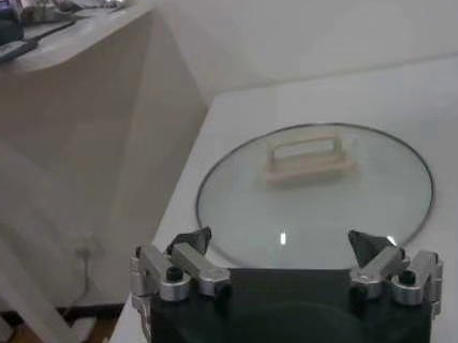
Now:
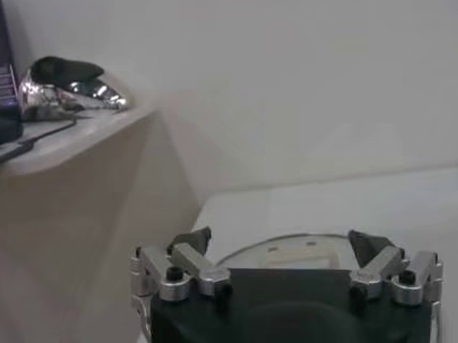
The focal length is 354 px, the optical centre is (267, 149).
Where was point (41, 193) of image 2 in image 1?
[52, 101]
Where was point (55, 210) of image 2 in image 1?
[69, 117]
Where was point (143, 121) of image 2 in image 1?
[142, 21]
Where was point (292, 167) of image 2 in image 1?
[297, 63]
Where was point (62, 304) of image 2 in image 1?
[90, 203]
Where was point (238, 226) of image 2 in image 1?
[246, 121]
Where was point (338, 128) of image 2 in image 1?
[344, 19]
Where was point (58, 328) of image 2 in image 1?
[90, 223]
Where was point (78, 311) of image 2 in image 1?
[105, 208]
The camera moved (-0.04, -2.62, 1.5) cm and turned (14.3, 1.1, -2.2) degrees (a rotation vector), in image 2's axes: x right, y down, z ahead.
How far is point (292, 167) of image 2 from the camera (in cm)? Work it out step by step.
Same point in image 1: (297, 63)
Lens distortion: small
Corrected for the turn = (297, 63) rotated by (-14.3, -1.1, 2.2) degrees = (291, 154)
Shift in y = 154 - 167 = -13 px
Pixels from centre = 154 - 149 = 5 px
Depth = (focal length * move down - pixels from centre * move ahead) / shift = (354 * (-2.62) - 5 * 1.5) / (-13) = (-927.48 - 7.5) / (-13) = -934.98 / (-13) = 71.9 cm
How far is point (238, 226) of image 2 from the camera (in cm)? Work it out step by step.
Same point in image 1: (246, 121)
Lens distortion: small
Corrected for the turn = (246, 121) rotated by (-14.3, -1.1, 2.2) degrees = (238, 209)
Shift in y = 209 - 226 = -17 px
Pixels from centre = 209 - 149 = 60 px
Depth = (focal length * move down - pixels from centre * move ahead) / shift = (354 * (-2.62) - 60 * 1.5) / (-17) = (-927.48 - 90) / (-17) = -1017.48 / (-17) = 59.9 cm
